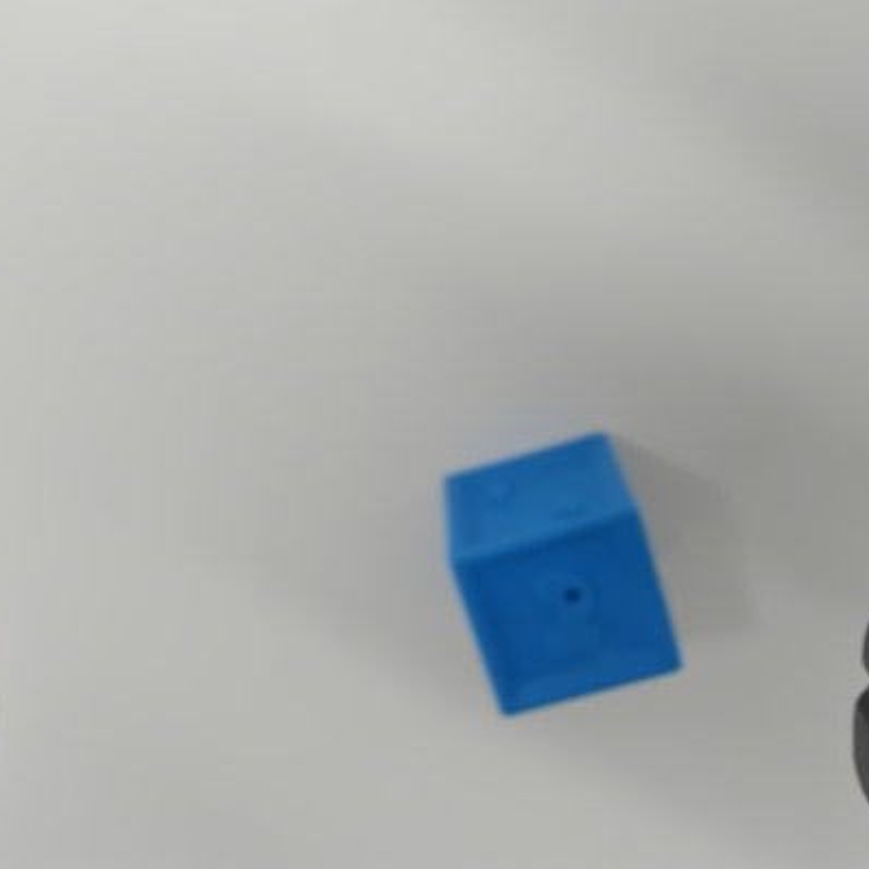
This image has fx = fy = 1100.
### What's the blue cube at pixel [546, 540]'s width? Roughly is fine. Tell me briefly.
About 5 cm across.

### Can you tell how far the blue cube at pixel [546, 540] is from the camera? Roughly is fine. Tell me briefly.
The blue cube at pixel [546, 540] sits about 29 cm away.

